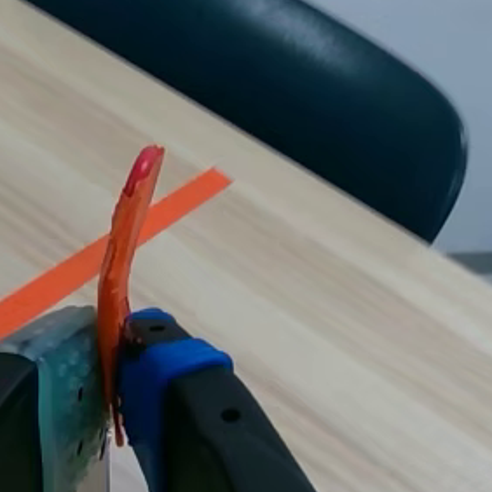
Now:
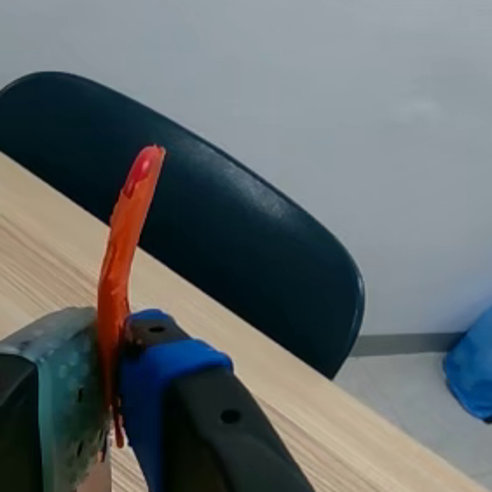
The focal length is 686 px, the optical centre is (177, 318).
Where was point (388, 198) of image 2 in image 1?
[471, 92]
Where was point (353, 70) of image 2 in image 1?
out of view
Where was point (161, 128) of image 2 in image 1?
out of view
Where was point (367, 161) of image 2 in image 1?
[448, 48]
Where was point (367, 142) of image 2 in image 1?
[448, 24]
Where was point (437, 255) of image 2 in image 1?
out of view
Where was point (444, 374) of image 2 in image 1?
out of view
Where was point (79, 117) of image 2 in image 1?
out of view
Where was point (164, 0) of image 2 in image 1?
out of view
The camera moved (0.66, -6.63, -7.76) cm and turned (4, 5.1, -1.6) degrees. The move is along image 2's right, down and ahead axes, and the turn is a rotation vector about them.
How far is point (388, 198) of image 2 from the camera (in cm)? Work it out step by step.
In image 1: (471, 92)
Lens distortion: small
Without the rotation = (471, 92) rotated by (-4, -5.1, 1.6) degrees = (401, 157)
Shift in y = 157 - 198 = -41 px
Pixels from centre = 157 - 318 = -161 px
Depth = (focal length × move down - pixels from centre × move ahead) / shift = (686 × (-6.63) - (-161) × (-7.76)) / (-41) = (-4548.18 - 1249.36) / (-41) = -5797.54 / (-41) = 141.4 cm
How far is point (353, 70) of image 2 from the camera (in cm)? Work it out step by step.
In image 1: out of view, so can't triangulate
Estimated depth ≈ 112.8 cm
